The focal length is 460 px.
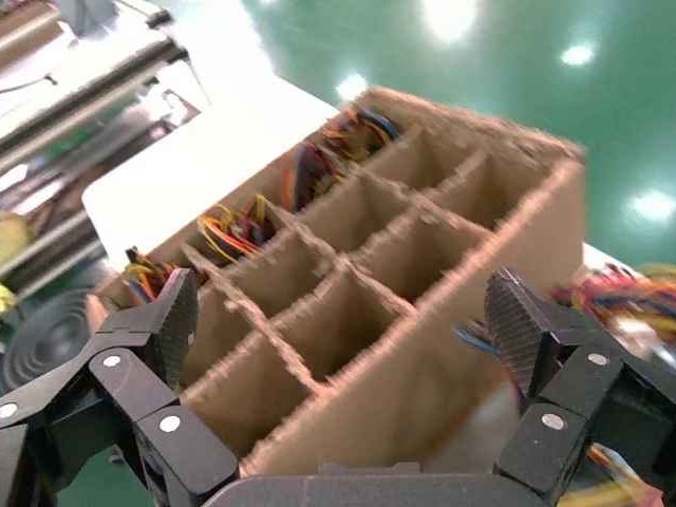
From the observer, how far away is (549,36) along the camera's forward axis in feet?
7.445

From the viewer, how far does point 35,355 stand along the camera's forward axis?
1.056 metres

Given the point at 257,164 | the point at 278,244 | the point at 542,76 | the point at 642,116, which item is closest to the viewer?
the point at 278,244

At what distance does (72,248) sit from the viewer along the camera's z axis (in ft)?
5.017

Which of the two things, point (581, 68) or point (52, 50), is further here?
point (581, 68)

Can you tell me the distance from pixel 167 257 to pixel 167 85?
187.0cm

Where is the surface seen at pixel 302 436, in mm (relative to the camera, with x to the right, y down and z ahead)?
(-24, 122, 304)

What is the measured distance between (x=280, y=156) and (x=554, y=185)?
27.7cm

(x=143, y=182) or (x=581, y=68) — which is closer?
(x=143, y=182)

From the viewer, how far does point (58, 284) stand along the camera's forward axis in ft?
5.447

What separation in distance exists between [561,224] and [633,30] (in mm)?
2291

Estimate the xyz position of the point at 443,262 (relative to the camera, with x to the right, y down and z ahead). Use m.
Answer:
(0.101, 0.009, 0.455)

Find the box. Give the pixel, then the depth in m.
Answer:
[387,274], 0.435 m

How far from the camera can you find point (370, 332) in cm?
44.9

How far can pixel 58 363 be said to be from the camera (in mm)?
1025

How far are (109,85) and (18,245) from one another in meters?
0.625

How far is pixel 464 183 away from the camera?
1.491 feet

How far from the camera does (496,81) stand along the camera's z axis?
2147mm
